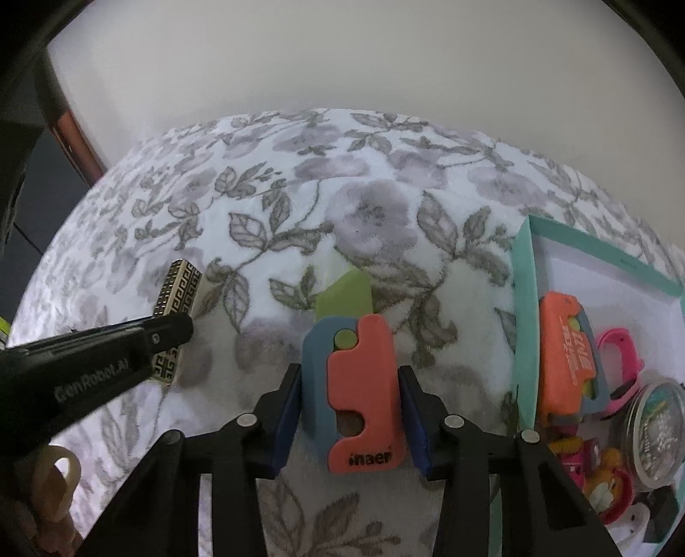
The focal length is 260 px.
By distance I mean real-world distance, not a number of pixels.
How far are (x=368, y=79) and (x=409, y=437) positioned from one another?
14.61 inches

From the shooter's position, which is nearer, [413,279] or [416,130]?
[413,279]

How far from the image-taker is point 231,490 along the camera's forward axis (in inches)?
1.86

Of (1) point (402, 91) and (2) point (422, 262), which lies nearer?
(2) point (422, 262)

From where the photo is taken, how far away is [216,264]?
0.578 feet

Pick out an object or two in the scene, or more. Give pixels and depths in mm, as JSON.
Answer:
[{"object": "orange-and-blue toy", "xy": [360, 399], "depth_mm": 101}]

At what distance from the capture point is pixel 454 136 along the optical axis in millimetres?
228

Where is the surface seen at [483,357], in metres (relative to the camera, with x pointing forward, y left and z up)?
(0.126, -0.073, -0.030)

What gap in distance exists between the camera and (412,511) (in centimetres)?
9.4

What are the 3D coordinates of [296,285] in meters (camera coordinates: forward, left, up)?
(0.159, 0.031, 0.010)

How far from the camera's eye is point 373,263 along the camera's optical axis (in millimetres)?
160

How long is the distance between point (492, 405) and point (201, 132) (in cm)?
51.9

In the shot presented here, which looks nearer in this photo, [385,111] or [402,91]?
[402,91]

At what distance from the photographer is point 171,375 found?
13.0 cm

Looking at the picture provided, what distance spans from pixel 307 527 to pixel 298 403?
7.0 cm

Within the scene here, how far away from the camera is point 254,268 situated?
0.170m

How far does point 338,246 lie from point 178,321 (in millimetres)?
111

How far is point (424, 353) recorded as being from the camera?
0.132 meters
